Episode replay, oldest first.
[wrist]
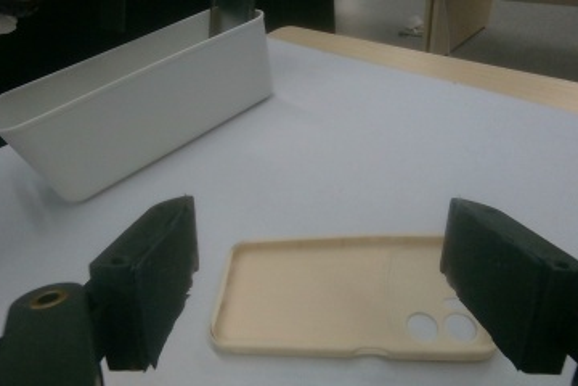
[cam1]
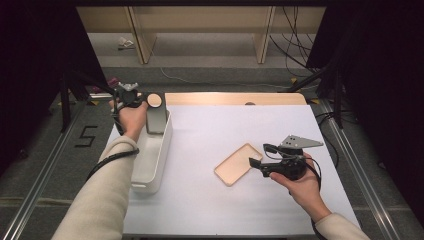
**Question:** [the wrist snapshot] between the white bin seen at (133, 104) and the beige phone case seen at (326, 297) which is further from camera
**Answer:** white bin

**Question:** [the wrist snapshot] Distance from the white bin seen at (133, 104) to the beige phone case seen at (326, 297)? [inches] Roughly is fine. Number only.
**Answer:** 10

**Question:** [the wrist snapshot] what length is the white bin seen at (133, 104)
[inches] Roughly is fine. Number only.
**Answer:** 10

